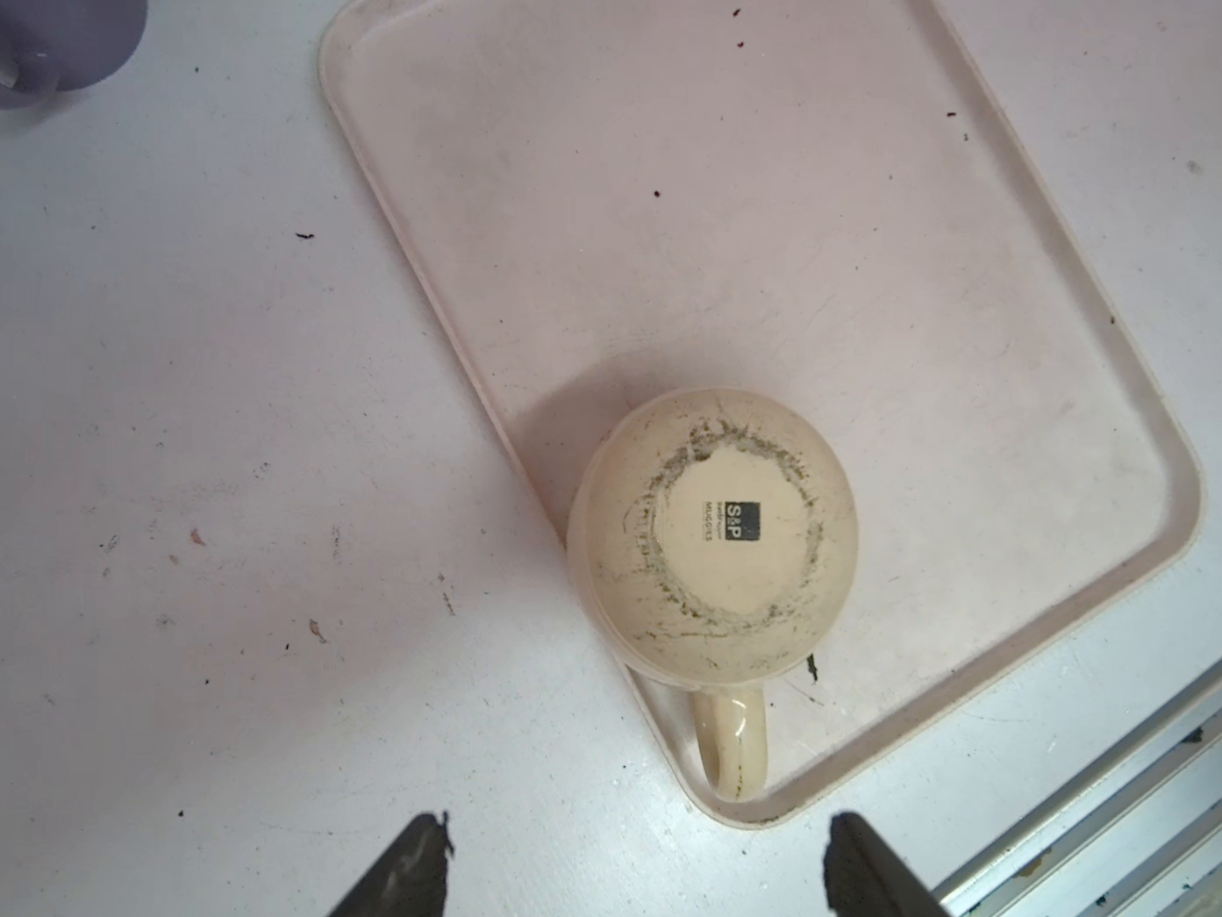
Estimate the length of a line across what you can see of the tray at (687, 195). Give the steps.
True size ≈ 27.3 cm
Edges: (505, 442), (1030, 169)
Size in the image = √((1030 − 505)² + (442 − 169)²) = 592 px
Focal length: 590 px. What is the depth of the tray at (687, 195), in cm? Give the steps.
Depth = focal length × true size / size in the image = 590 × 27.3 / 592 = 27.2 cm
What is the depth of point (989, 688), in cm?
25.0
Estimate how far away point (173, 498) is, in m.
0.253
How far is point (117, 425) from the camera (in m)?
0.255
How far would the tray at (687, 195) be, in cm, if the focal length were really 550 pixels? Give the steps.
Depth = focal length × true size / size in the image = 550 × 27.3 / 592 = 25.4 cm
